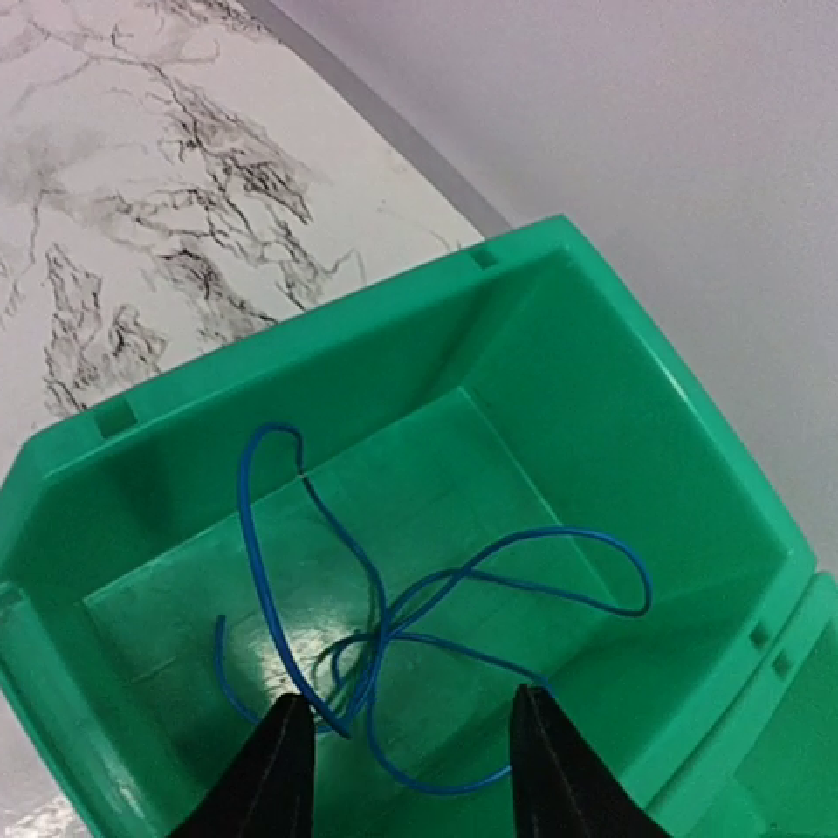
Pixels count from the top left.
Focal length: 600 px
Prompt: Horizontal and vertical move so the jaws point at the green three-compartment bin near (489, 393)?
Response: The horizontal and vertical correction to target the green three-compartment bin is 1.1 inches right and 0.3 inches up.

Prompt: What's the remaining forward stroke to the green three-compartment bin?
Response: Measured along the approach axis, the fingertips are short of the green three-compartment bin by 4.7 inches.

